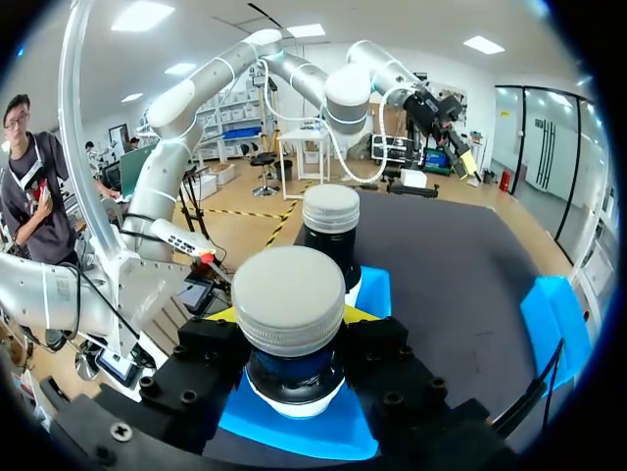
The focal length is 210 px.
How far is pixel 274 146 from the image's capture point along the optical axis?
11.890ft

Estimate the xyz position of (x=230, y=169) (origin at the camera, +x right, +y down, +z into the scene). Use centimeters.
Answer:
(-113.3, -95.8, 304.2)

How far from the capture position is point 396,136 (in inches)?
122.21

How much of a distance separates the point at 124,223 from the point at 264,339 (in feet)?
1.555

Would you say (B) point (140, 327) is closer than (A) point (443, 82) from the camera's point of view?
Yes

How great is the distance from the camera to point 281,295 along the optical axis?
69 mm

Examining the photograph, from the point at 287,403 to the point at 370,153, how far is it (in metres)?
4.140

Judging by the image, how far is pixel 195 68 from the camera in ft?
10.270

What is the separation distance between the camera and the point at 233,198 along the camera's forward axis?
98.65 inches

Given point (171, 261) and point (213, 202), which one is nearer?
point (171, 261)

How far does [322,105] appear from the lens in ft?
1.453

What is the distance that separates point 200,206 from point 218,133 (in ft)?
7.889

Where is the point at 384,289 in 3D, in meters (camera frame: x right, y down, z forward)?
(0.101, 0.074, 0.236)

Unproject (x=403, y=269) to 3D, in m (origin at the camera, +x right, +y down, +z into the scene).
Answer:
(0.188, 0.074, 0.352)

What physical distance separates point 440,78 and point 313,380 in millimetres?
4901

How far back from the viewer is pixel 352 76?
33.8cm

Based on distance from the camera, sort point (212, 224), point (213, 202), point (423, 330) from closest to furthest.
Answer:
point (423, 330), point (212, 224), point (213, 202)

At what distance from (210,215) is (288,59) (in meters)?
2.005

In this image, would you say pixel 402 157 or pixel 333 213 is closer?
pixel 333 213

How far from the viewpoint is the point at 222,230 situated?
1.895 m

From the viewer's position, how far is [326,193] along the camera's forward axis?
0.139 m

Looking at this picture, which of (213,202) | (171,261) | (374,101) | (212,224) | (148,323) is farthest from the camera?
(374,101)

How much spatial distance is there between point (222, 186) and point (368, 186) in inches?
82.65
